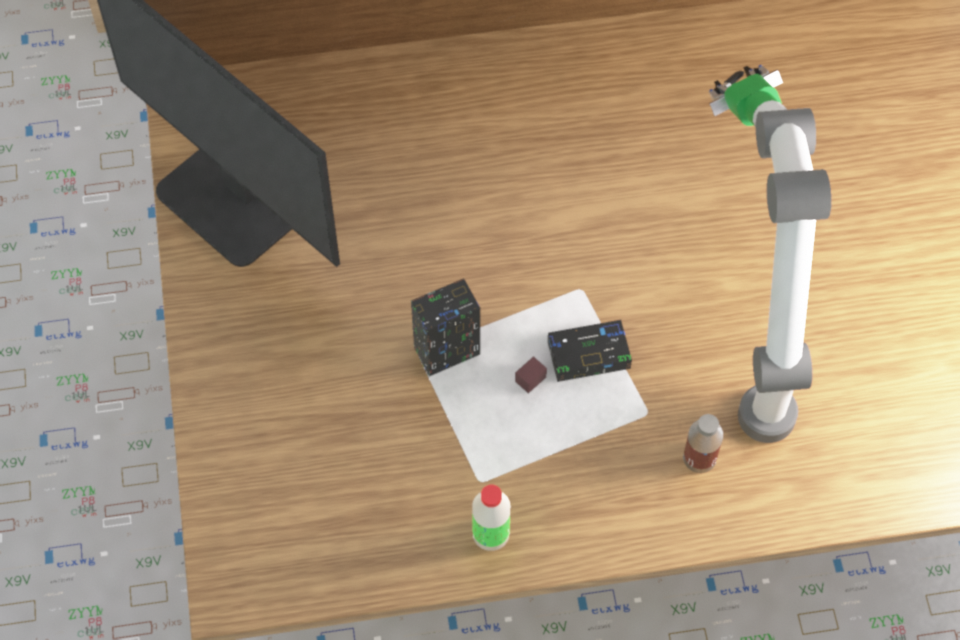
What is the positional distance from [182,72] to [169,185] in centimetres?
29.8

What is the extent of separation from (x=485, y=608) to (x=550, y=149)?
0.921m

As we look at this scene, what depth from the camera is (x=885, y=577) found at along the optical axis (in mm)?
3478

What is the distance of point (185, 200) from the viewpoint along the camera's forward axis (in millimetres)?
2989

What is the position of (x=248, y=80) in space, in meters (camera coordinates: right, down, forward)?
(-0.391, -0.405, 3.114)

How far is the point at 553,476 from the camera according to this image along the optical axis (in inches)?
109.03

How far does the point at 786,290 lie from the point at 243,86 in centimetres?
81.6

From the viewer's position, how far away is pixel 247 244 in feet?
9.678

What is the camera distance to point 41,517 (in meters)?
3.536

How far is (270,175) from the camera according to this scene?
277.5 cm

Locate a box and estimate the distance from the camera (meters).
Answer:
(589,350), 2.833 meters

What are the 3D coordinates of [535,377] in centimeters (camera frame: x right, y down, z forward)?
(8.5, 8.8, 281.1)

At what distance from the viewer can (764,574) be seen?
348.1 centimetres

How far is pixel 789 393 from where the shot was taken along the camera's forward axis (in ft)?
8.838

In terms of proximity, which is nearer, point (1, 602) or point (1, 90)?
point (1, 602)

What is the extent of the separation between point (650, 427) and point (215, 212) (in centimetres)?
78.4

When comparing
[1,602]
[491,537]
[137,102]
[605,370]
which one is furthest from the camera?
[137,102]

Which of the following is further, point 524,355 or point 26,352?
point 26,352
